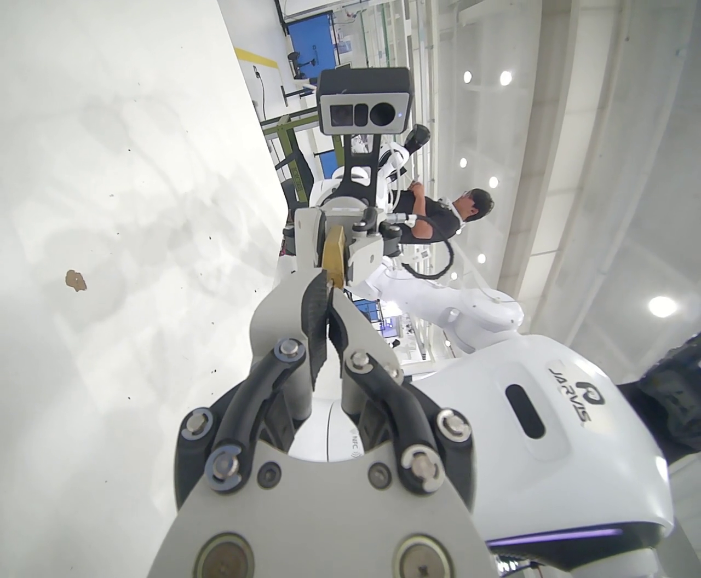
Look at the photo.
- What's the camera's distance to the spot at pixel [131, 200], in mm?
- 208 millimeters.
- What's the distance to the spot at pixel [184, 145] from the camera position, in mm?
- 289 millimeters.
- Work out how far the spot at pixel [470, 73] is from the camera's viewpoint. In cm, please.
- 398.7 centimeters.
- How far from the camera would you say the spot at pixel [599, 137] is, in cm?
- 263.4 centimeters.
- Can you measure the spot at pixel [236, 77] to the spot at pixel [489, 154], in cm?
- 494.0 centimeters.
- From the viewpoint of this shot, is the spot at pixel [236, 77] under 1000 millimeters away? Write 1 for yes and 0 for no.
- 1
